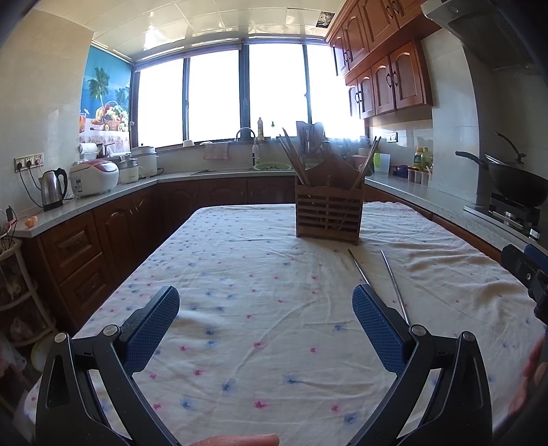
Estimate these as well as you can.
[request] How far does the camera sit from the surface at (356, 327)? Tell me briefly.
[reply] Maybe 8.0 inches.
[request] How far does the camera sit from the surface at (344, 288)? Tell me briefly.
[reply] Maybe 11.0 inches.
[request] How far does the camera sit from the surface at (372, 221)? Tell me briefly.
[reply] Maybe 21.6 inches.
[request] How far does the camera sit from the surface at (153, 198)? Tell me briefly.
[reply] Maybe 55.9 inches.
